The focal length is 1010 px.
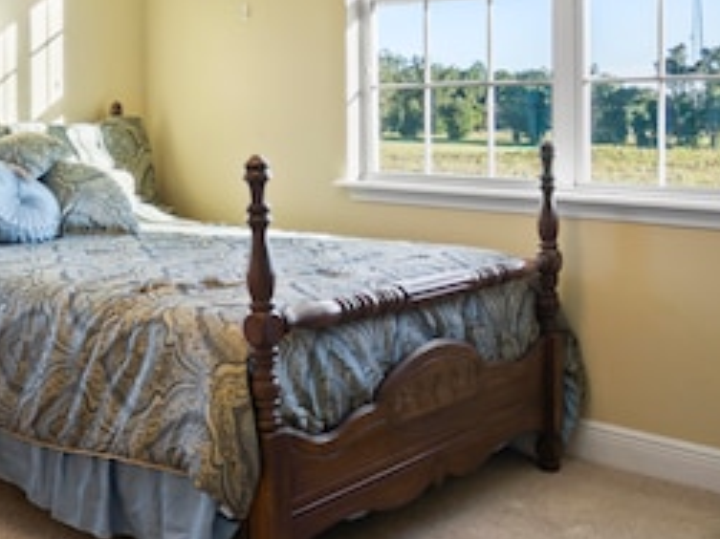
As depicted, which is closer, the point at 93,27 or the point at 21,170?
the point at 21,170

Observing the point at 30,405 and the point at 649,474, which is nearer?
the point at 30,405

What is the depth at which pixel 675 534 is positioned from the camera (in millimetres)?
3123

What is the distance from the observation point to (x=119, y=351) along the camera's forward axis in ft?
8.45

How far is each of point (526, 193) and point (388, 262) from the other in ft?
2.46

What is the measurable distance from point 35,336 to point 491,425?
4.63ft

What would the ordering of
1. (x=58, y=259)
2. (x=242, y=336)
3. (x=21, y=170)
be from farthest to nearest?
1. (x=21, y=170)
2. (x=58, y=259)
3. (x=242, y=336)

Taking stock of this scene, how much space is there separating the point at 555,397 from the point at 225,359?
1523 mm

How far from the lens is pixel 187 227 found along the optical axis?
4094mm

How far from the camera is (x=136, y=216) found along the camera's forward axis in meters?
4.10

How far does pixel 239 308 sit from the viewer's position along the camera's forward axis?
8.23ft

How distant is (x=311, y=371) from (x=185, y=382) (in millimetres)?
317

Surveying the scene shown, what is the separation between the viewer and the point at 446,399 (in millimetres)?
2991

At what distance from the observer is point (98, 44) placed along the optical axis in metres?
4.71

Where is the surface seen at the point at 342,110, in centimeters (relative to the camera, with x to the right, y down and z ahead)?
(-8, -66, 421)

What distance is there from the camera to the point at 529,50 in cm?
377

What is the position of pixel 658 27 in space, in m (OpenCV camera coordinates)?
(0.98, -0.82, 3.50)

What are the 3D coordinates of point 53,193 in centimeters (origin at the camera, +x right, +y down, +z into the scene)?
(-122, -30, 390)

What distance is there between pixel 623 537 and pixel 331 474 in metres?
0.97

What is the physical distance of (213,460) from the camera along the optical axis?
7.71 ft

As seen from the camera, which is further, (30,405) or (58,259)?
(58,259)

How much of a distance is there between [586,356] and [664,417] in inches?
11.9

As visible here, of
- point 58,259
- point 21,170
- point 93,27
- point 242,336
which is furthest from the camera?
point 93,27
